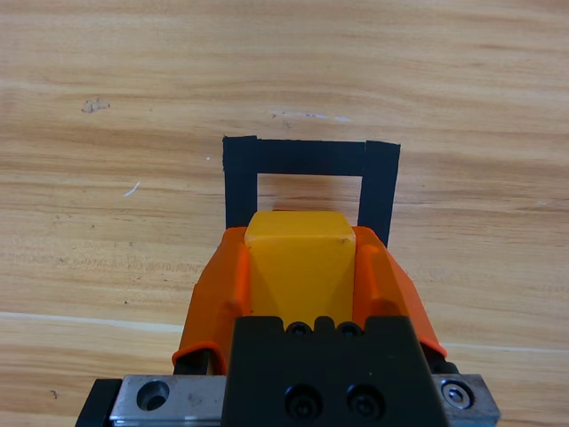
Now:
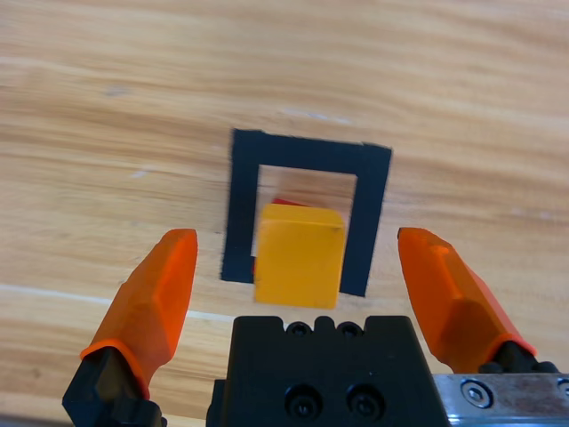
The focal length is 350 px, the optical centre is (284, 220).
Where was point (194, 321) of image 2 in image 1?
hidden
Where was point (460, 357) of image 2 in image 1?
on the gripper
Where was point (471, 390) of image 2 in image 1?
on the gripper
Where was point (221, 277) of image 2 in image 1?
hidden
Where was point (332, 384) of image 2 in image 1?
on the gripper
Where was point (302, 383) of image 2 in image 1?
on the gripper
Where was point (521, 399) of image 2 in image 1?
on the gripper
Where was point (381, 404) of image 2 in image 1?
on the gripper
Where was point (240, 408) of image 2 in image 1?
on the gripper
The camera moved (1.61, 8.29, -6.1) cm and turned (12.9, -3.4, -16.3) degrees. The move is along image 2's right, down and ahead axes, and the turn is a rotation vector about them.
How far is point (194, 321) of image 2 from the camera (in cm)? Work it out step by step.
Same point in image 1: hidden, so can't triangulate
Depth ≈ 28.7 cm
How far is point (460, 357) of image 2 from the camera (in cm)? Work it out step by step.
Same point in image 1: it moves with the camera, so can't triangulate
Depth ≈ 10.5 cm
